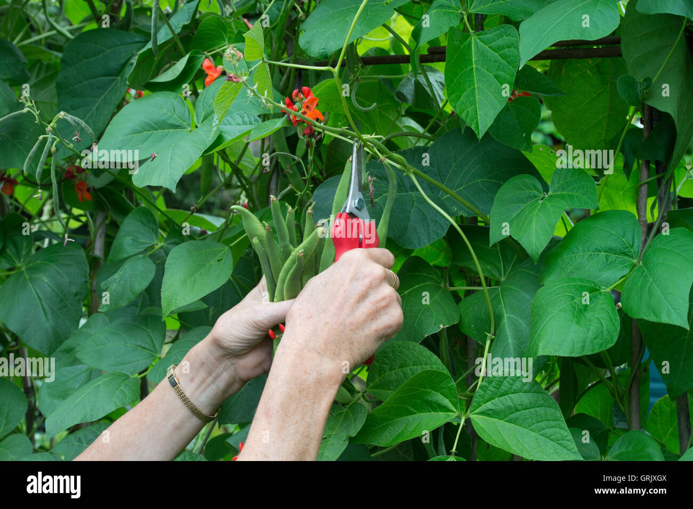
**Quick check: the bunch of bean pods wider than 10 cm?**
no

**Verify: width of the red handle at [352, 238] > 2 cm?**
yes

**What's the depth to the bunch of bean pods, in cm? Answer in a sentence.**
I'd say 69.6 cm.

